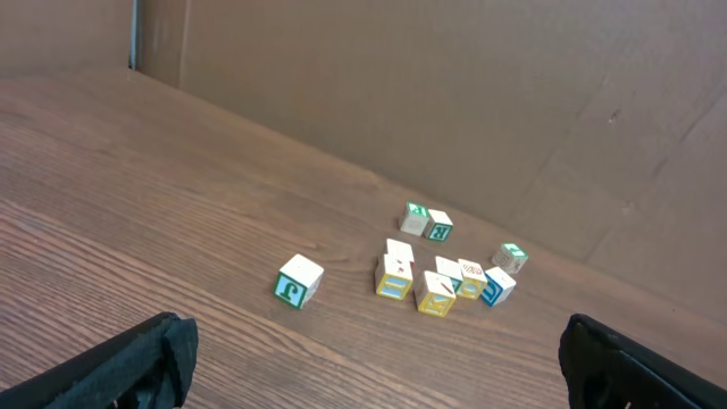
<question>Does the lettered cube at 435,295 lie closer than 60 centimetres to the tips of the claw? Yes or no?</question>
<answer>Yes</answer>
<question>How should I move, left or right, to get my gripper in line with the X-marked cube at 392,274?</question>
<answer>Right</answer>
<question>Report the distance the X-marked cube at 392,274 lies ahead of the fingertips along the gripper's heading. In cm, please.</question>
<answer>22.4 centimetres</answer>
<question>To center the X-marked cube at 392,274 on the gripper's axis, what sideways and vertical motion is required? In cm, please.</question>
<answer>2.7 centimetres right, 14.6 centimetres down</answer>
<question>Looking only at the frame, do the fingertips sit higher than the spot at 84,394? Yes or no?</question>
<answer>Yes</answer>
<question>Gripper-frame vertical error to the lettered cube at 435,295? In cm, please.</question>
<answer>16.7 centimetres down</answer>
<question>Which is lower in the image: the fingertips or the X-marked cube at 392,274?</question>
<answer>The fingertips</answer>
